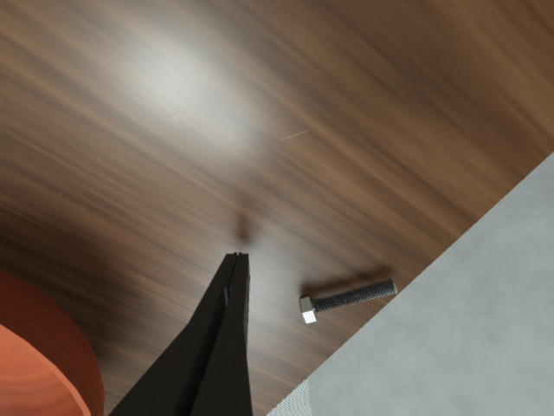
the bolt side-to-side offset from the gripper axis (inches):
2.0 to the right
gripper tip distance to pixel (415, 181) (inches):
3.5
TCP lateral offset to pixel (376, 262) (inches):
2.7 to the right
